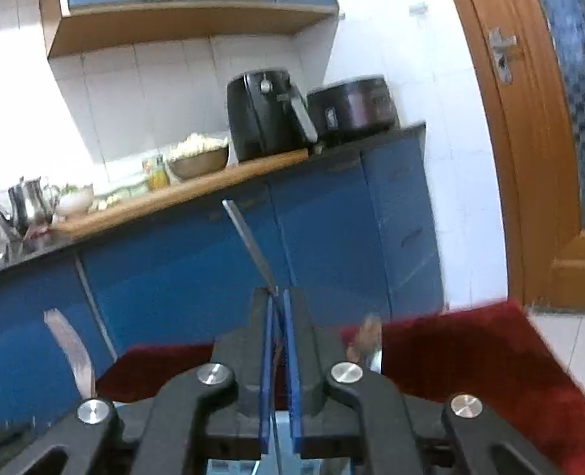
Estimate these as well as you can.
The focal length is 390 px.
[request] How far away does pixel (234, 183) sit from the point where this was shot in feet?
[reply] 2.8
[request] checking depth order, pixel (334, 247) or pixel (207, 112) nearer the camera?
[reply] pixel (334, 247)
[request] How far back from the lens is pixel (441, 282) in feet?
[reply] 5.1
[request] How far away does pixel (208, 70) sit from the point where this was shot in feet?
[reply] 4.4
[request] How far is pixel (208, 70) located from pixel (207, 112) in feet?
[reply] 0.5
